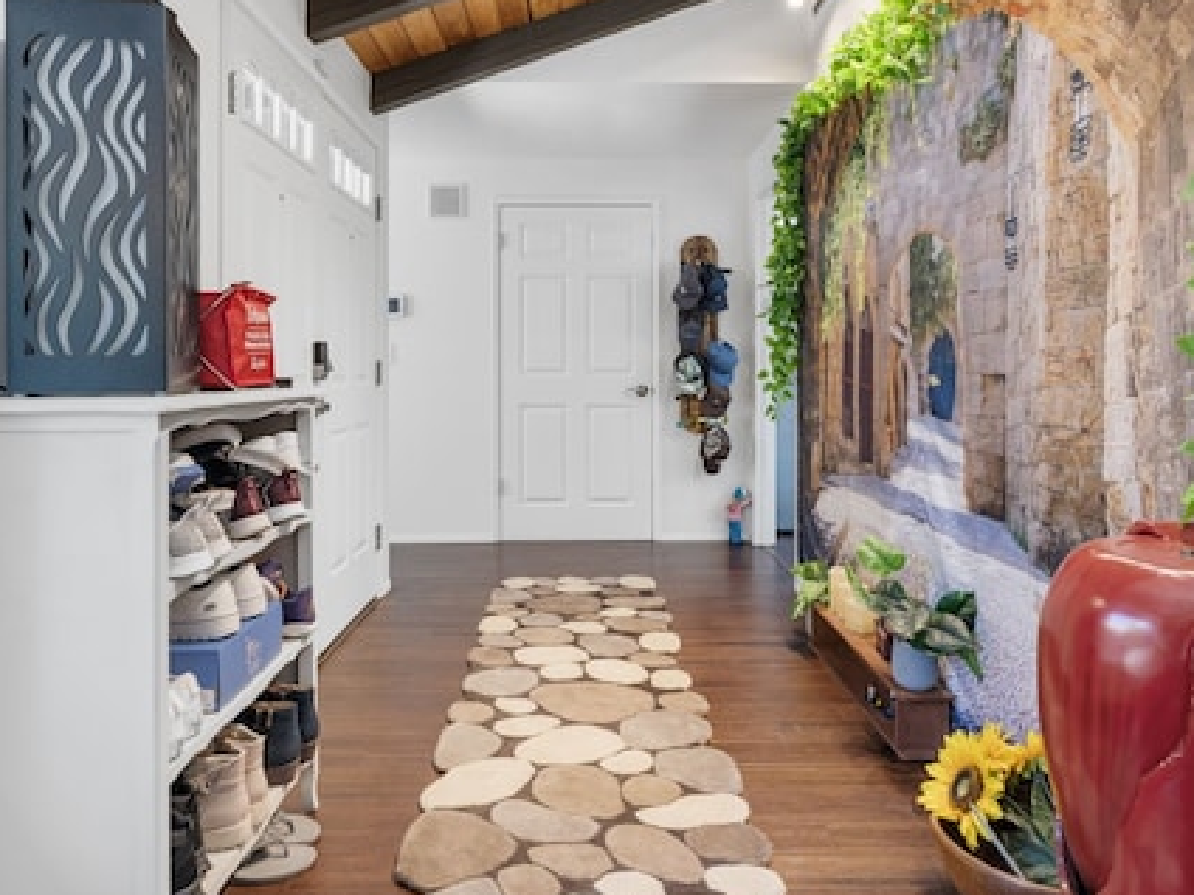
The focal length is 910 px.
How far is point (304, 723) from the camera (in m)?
2.072
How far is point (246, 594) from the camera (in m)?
1.801
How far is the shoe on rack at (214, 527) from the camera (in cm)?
163.7
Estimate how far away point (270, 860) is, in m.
1.922
